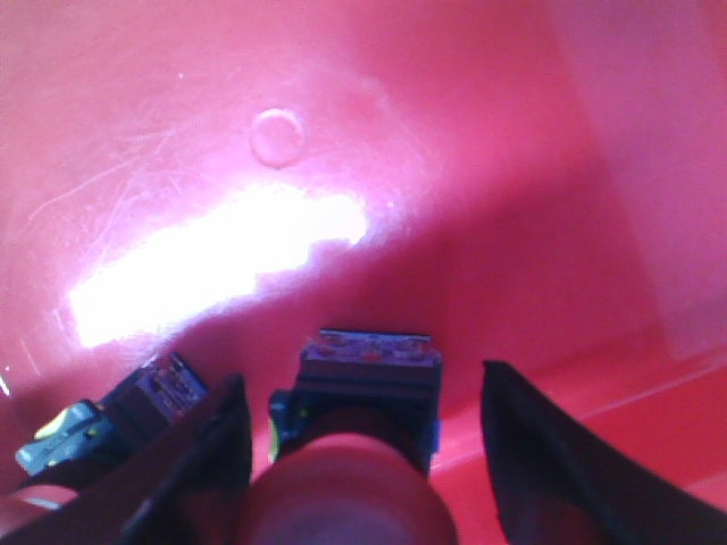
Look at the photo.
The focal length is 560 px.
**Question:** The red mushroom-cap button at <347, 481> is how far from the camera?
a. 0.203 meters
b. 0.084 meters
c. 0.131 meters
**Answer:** b. 0.084 meters

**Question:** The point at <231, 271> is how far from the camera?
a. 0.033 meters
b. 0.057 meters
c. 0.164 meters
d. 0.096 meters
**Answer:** c. 0.164 meters

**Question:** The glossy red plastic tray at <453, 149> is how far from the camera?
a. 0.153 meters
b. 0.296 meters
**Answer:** a. 0.153 meters

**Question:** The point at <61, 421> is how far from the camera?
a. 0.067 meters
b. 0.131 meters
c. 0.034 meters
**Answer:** b. 0.131 meters

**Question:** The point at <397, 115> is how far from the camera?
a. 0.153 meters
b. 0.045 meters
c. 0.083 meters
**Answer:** a. 0.153 meters

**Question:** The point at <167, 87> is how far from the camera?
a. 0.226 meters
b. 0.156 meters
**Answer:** b. 0.156 meters

